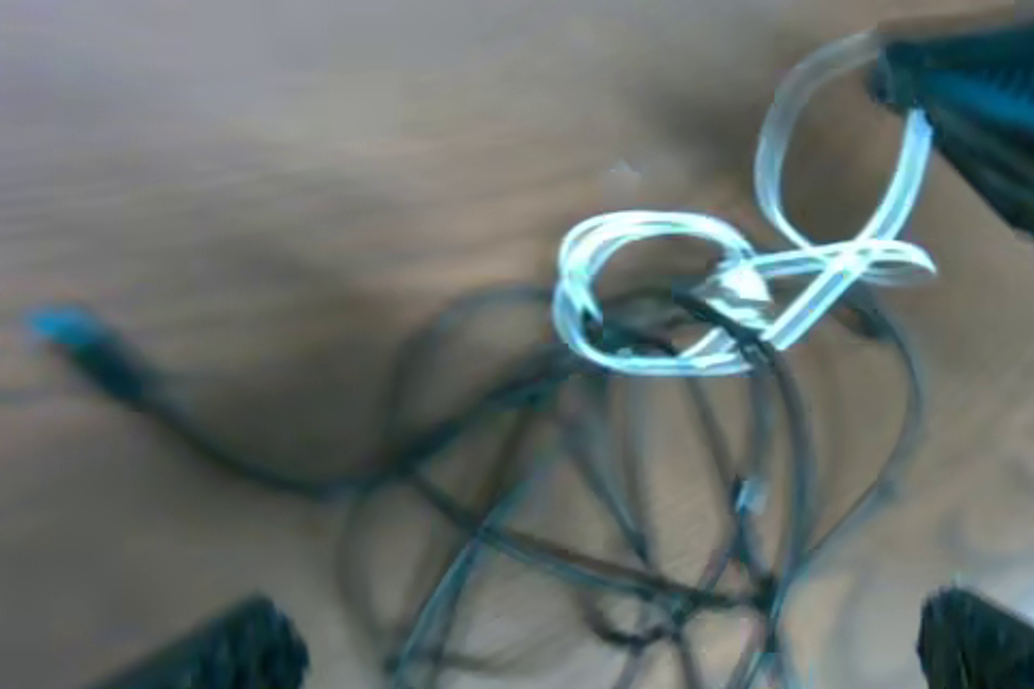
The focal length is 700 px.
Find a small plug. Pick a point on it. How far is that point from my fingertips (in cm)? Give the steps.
Where the fingertips would meet: at (603, 633), depth ≈ 9.5 cm
Small plug: at (71, 329), depth ≈ 22.9 cm
Ahead = object depth − fingertip depth = 22.9 − 9.5 = 13.4 cm
Right of the fingertips ≈ -17.8 cm
Down from the fingertips ≈ -5.3 cm
Straight-line distance = √(ahead² + right² + down²) = √(13.4² + (-17.8)² + (-5.3)²) = 22.9 cm
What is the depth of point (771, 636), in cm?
28.3
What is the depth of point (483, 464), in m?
0.265
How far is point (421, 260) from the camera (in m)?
0.288
